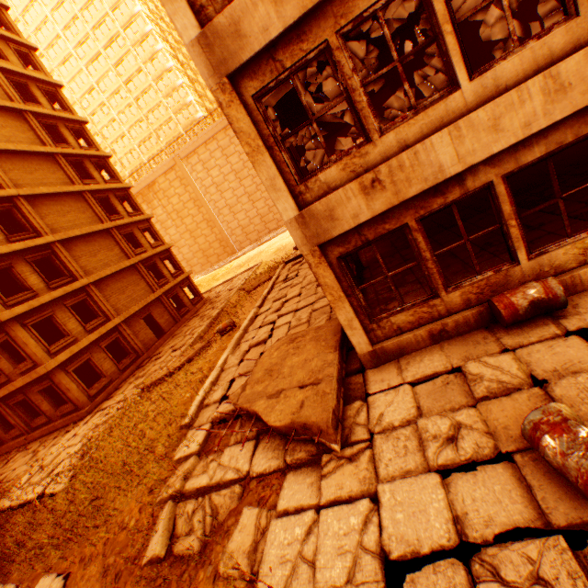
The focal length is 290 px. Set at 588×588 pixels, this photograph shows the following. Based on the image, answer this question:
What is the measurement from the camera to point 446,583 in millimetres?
2758

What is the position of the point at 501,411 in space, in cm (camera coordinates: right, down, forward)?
(273, 154, 388)

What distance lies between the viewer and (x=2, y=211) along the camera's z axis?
54.2ft

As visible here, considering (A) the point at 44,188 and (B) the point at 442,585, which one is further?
(A) the point at 44,188

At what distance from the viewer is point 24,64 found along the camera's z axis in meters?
22.0

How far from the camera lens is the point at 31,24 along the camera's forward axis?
5269cm

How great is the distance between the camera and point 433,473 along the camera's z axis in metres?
3.64

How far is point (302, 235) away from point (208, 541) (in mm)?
5537

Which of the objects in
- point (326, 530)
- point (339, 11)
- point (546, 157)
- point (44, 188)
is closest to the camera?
point (326, 530)

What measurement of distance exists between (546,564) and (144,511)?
7.06m

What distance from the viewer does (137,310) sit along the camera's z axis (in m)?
21.3

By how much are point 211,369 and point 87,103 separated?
2802 inches

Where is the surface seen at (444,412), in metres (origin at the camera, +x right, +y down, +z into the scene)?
(2.18, 1.72, 4.26)

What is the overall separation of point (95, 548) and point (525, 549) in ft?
27.4

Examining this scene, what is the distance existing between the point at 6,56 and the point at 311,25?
97.5 ft

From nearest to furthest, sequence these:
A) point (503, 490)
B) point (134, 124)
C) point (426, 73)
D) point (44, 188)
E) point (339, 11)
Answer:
point (503, 490) < point (339, 11) < point (426, 73) < point (44, 188) < point (134, 124)

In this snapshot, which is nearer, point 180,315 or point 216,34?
point 216,34

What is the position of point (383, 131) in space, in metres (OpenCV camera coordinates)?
(1.43, -2.58, 4.68)

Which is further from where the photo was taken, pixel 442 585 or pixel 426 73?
pixel 426 73

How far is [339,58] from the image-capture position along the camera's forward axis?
436cm

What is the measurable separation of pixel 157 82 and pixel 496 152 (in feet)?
219

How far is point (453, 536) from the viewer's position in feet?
9.86

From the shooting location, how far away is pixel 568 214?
660 cm
